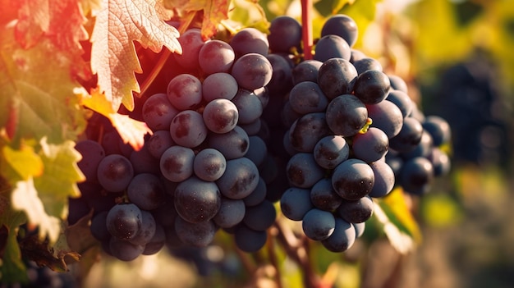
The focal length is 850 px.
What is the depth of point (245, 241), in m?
0.34
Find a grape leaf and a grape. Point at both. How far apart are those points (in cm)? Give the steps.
Grape leaf: pixel (117, 120), depth ~ 29.7 cm
Grape: pixel (197, 199), depth ~ 30.7 cm
Offset across the image ~ 4.0 cm
Depth offset = 30.7 - 29.7 = 1.0 cm
Total distance = sqrt(offset across the image**2 + depth offset**2) = sqrt(4.0**2 + 1.0**2) = 4.1 cm
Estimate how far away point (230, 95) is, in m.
0.32
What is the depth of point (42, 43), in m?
0.29
